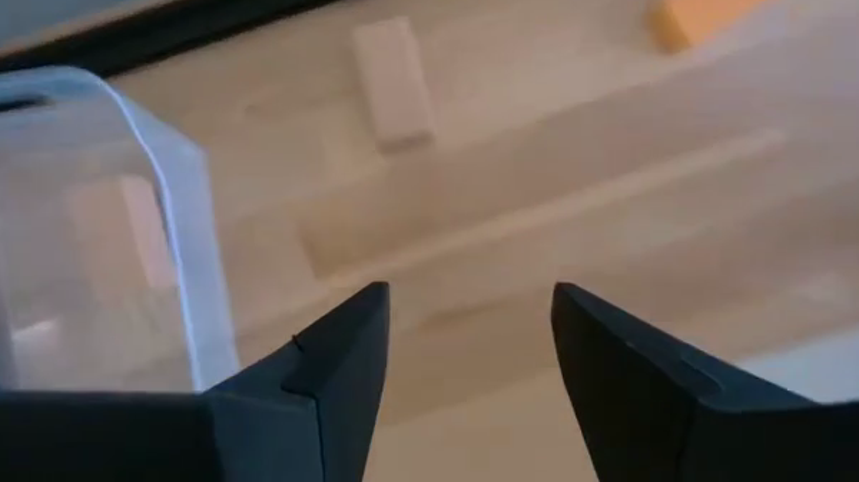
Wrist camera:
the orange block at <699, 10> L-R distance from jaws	Right: 155 mm.
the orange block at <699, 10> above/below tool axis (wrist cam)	Up: 85 mm.
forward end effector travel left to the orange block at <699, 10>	210 mm.
